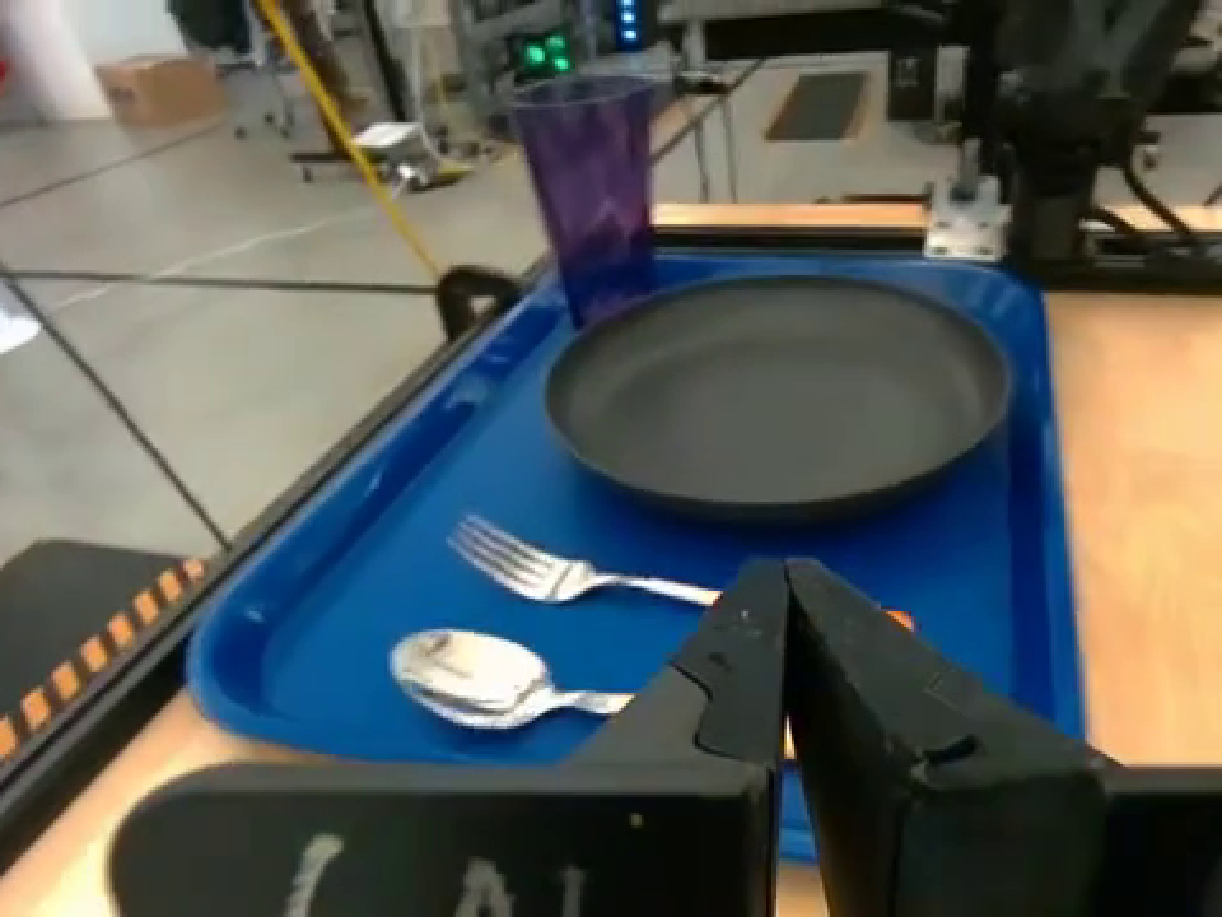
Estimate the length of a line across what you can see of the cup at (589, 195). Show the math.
Actual size ≈ 7.6 cm
Opposite edges: (540, 210), (649, 177)
Size in the image = sqrt((649 - 540)^2 + (210 - 177)^2) = 114 px
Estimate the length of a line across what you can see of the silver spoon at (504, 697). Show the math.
Actual size ≈ 3.4 cm
Opposite edges: (494, 728), (521, 646)
Size in the image = sqrt((521 - 494)^2 + (728 - 646)^2) = 86 px
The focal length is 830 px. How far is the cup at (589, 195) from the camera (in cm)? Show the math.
Depth = focal length * actual size / size in the image = 830 * 7.6 / 114 = 55.3 cm
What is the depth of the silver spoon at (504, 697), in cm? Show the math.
Depth = focal length * actual size / size in the image = 830 * 3.4 / 86 = 32.8 cm
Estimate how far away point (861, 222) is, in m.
0.686
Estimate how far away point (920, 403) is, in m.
0.453
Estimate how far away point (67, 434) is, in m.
2.449
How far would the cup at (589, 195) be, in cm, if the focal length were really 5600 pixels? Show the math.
Depth = focal length * actual size / size in the image = 5600 * 7.6 / 114 = 373.3 cm
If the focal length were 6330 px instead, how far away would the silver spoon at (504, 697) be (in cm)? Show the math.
Depth = focal length * actual size / size in the image = 6330 * 3.4 / 86 = 250.3 cm
